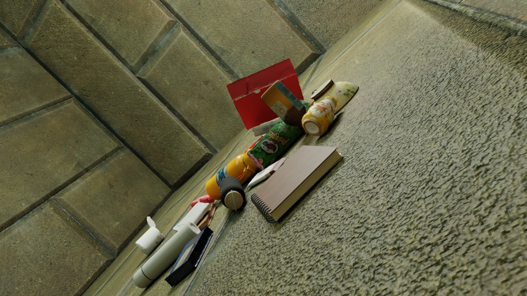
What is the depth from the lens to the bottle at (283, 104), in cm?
99.1
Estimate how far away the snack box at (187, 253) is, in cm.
87.4
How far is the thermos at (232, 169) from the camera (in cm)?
116.1
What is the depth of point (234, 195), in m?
0.942
